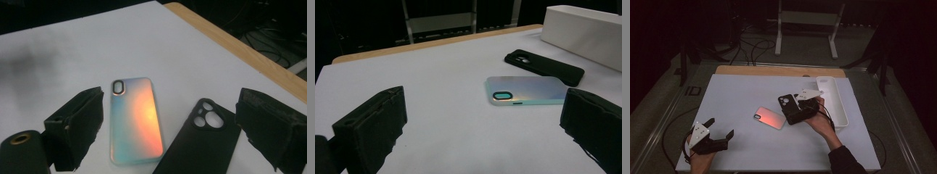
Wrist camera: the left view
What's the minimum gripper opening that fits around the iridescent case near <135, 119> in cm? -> The iridescent case near <135, 119> has a width of 7.5 centimeters.
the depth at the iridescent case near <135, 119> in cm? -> The camera sees the iridescent case near <135, 119> at a depth of 24.9 centimeters.
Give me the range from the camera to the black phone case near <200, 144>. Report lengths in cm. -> The depth of the black phone case near <200, 144> is 22.0 centimeters.
